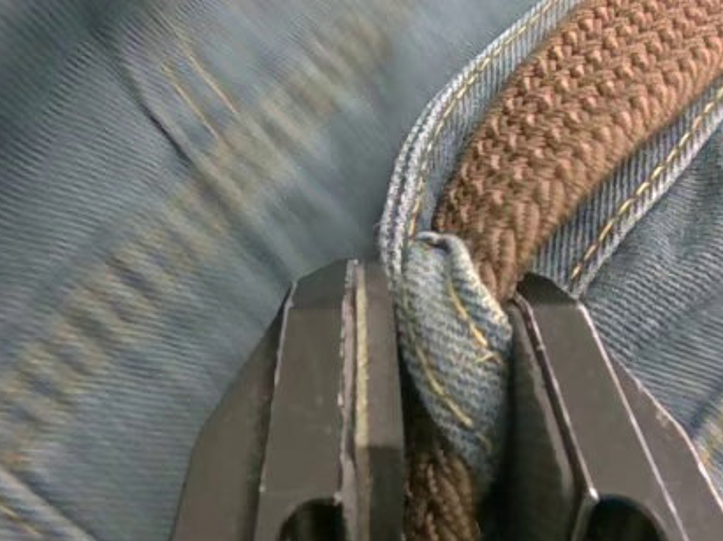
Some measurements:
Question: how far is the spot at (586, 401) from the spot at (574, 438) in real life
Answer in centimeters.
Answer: About 0.5 cm.

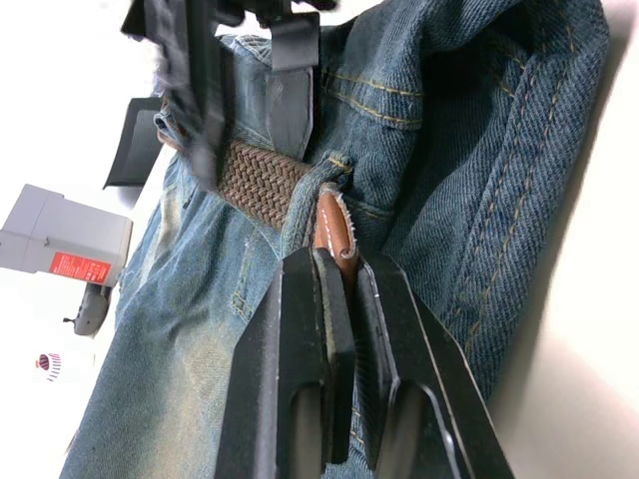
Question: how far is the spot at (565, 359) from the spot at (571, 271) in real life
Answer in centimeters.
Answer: About 1.9 cm.

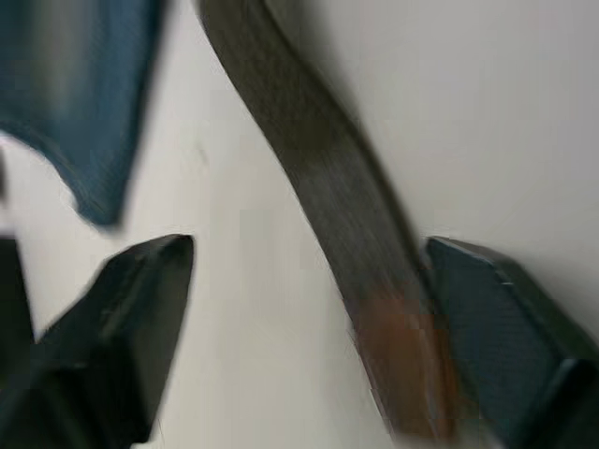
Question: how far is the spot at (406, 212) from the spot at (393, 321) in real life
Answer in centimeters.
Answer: About 3.2 cm.

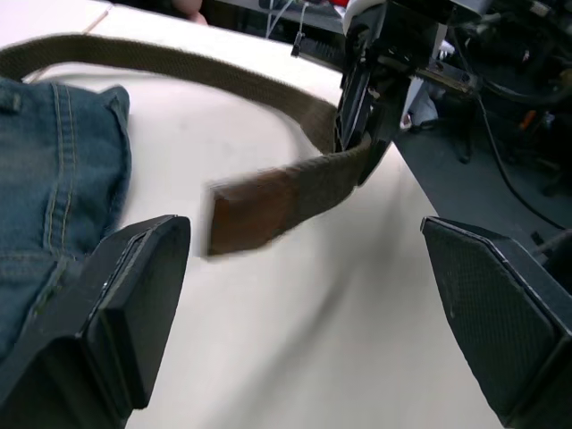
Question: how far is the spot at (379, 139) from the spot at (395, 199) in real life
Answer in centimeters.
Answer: About 13.0 cm.

